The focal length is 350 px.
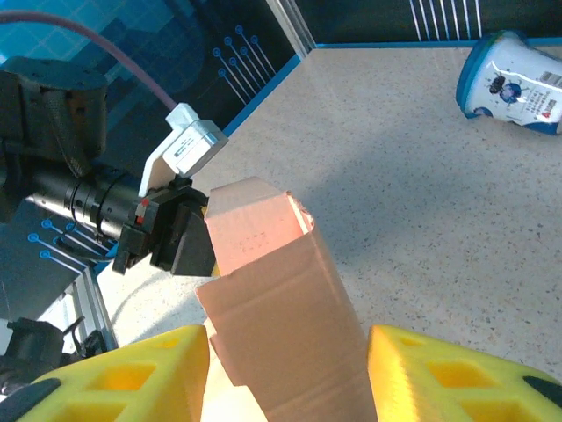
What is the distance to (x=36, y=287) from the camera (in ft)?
2.335

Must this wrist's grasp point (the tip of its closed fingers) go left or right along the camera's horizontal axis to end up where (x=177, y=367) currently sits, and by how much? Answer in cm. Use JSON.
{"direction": "left", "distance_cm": 2.3}

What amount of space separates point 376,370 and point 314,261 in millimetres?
35

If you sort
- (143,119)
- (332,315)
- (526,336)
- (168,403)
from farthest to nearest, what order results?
(143,119) → (526,336) → (332,315) → (168,403)

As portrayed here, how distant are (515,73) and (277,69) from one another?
59.9cm

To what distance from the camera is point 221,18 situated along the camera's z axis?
73.3 cm

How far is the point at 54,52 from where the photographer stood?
0.594m

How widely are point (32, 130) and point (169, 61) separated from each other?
20.61 inches

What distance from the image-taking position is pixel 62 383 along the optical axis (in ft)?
0.204

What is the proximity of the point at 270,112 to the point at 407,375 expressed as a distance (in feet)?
2.353

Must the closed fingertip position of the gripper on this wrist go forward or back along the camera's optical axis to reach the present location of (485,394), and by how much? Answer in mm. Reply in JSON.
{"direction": "back", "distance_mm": 35}

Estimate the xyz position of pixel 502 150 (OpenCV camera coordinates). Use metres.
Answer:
(0.251, -0.073, 0.388)

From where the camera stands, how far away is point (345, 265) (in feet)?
1.342

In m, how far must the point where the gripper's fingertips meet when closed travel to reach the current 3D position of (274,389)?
0.027

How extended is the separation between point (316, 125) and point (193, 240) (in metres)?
0.406

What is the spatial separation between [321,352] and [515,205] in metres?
0.328

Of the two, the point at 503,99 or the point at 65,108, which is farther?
the point at 503,99

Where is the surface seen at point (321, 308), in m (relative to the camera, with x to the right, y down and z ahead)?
(0.012, 0.029, 0.108)

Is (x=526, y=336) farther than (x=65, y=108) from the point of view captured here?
Yes

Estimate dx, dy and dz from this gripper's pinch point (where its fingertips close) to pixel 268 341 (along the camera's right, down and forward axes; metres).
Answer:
(-0.006, 0.005, 0.014)

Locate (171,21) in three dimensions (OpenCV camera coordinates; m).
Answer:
(-0.221, -0.385, 0.680)

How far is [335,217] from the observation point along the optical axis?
1.515ft

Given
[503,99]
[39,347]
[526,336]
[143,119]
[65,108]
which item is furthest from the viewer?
[143,119]

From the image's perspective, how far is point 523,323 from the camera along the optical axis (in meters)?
0.284

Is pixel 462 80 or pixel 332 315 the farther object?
pixel 462 80

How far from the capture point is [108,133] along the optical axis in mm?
688

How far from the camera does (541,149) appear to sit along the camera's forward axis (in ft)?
1.198
